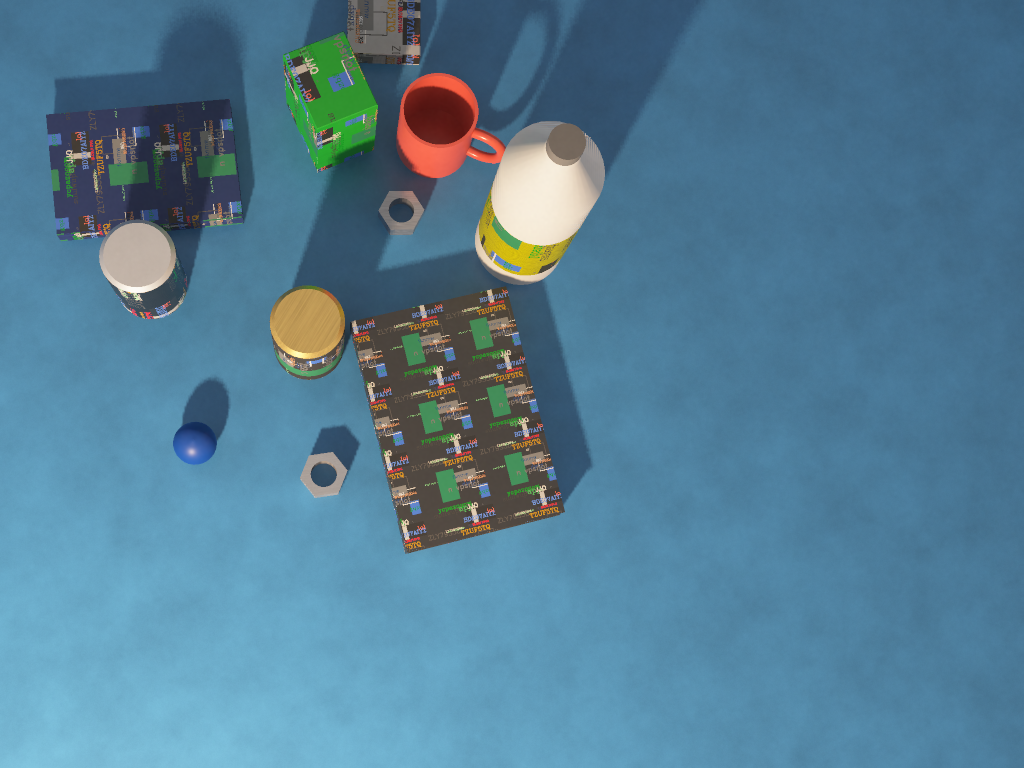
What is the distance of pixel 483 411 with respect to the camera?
1448 mm

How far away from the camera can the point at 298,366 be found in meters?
1.40

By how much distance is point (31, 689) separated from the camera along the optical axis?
139.3 cm

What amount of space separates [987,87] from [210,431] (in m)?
0.87

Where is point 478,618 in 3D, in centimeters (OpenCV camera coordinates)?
(-3.2, 22.1, 145.1)

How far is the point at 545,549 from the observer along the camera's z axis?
1.47 meters

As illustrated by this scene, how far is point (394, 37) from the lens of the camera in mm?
1507

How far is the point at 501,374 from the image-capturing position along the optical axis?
1.46 m

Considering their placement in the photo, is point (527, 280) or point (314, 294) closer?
point (314, 294)

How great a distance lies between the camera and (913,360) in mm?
1543

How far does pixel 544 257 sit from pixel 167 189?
367 millimetres

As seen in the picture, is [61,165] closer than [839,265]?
Yes

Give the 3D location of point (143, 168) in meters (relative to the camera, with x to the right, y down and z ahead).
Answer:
(-0.350, -0.205, 1.460)

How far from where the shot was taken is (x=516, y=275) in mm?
1471

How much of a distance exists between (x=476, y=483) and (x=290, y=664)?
0.24m

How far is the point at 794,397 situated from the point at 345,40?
21.82 inches

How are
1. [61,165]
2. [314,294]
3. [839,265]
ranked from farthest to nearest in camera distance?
[839,265]
[61,165]
[314,294]
